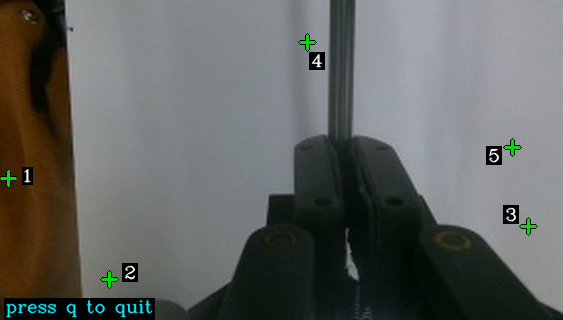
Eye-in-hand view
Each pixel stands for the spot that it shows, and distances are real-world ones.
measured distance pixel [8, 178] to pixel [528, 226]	247 mm
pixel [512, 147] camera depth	160 mm
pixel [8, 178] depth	230 mm
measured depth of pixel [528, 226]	161 mm
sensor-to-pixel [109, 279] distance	187 mm
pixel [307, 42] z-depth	169 mm
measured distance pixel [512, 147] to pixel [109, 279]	173 mm
